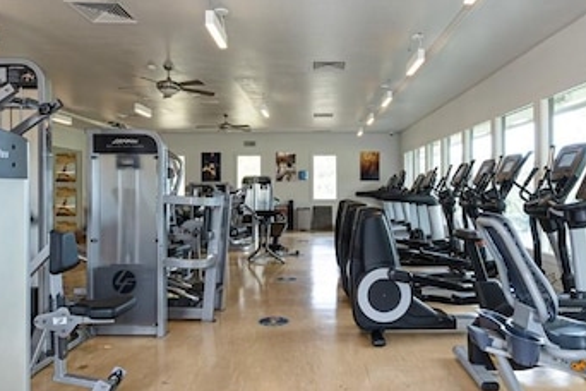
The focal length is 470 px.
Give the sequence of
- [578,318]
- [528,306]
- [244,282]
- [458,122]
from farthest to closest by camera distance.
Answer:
1. [458,122]
2. [244,282]
3. [578,318]
4. [528,306]

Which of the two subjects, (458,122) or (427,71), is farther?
(458,122)

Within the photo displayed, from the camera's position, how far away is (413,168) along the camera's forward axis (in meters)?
13.0

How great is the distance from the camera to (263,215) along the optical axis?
336 inches

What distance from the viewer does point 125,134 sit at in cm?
426

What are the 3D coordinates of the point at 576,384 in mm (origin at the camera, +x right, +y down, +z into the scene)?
(1865, 1241, 2954)

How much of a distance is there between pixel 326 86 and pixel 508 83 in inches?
120

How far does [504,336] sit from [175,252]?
162 inches

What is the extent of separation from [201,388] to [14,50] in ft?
18.4

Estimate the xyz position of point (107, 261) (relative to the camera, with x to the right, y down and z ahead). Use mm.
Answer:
(-1625, 587, 4292)

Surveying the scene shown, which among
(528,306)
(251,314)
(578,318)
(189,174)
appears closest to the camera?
(528,306)

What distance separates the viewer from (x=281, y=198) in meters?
14.8

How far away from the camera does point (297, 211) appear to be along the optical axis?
1457 cm

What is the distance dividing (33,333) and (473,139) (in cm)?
748

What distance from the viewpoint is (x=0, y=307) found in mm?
1497

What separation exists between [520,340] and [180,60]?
6.08 metres

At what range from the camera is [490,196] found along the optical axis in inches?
184

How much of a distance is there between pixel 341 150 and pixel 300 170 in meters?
1.44

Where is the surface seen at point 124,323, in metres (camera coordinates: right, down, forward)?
(-1.48, 1.14, 4.30)

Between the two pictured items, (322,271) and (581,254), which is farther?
(322,271)

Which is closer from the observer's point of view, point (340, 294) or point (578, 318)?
point (578, 318)

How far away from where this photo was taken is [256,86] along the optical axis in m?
8.43

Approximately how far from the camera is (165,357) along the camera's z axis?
12.0 feet
